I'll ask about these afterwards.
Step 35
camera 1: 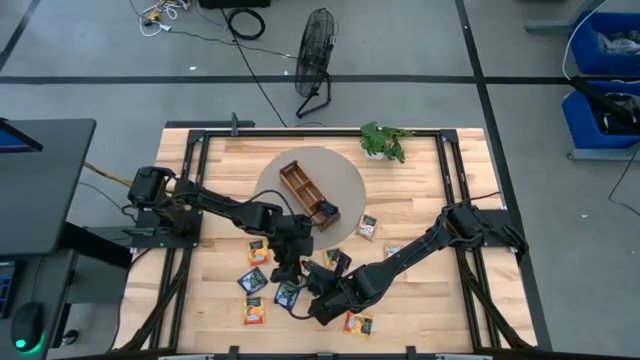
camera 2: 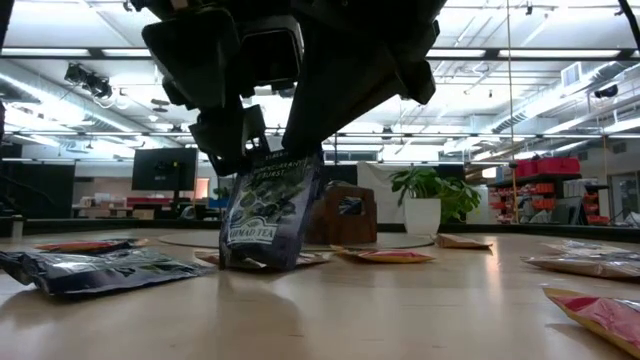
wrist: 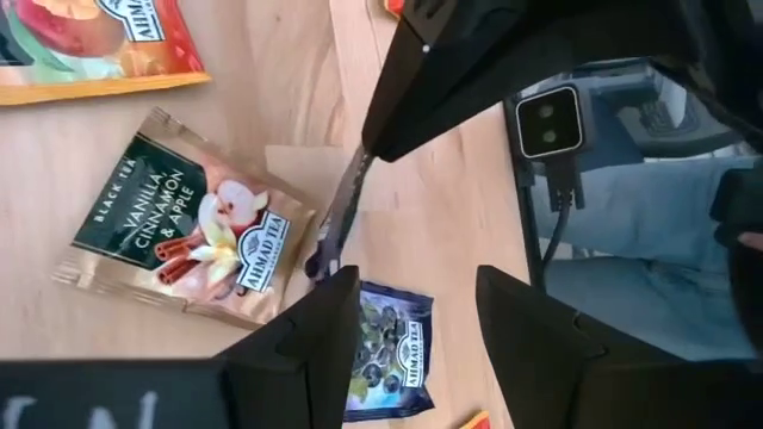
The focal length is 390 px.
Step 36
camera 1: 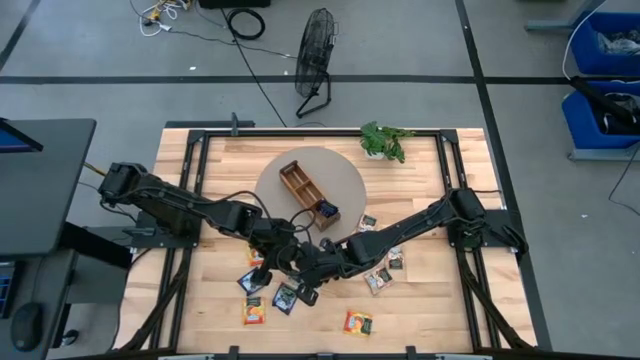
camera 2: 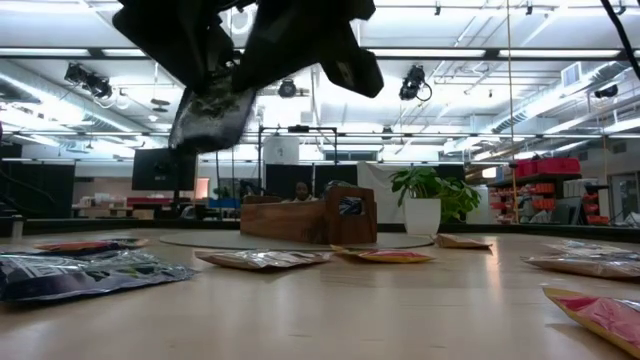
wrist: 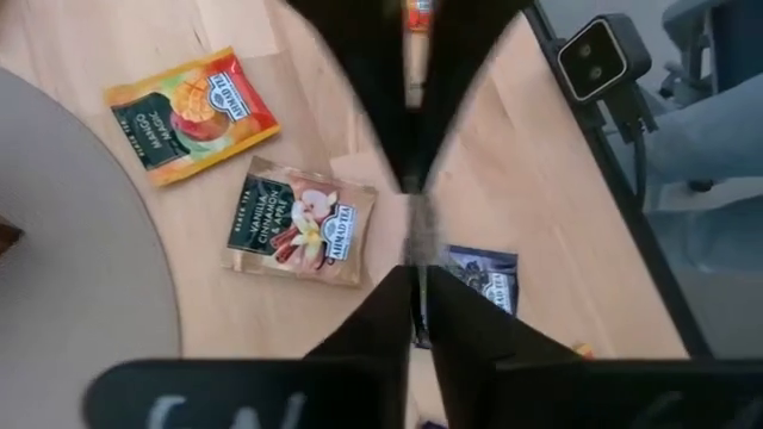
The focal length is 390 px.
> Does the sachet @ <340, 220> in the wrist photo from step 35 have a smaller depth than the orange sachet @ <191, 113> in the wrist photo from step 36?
Yes
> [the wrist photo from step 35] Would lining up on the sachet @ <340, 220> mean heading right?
No
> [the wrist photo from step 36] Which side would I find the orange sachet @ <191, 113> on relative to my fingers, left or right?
Left
